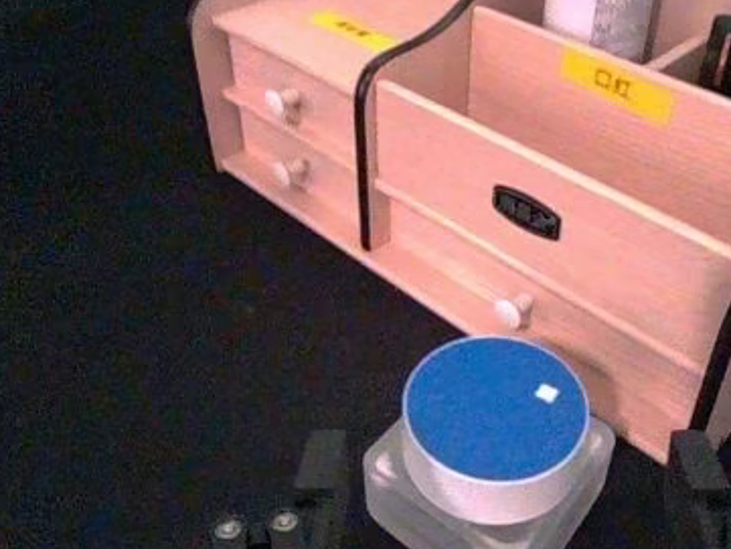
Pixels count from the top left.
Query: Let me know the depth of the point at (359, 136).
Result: ~12.6 inches
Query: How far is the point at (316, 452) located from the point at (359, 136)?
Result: ~7.3 inches
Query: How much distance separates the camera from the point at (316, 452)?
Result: ~6.2 inches
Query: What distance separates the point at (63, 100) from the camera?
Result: ~19.2 inches
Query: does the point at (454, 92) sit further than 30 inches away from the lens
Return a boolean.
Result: False
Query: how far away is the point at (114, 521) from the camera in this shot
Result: ~10.9 inches
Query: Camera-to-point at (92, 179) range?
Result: ~16.7 inches
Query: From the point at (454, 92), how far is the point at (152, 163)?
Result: ~6.9 inches
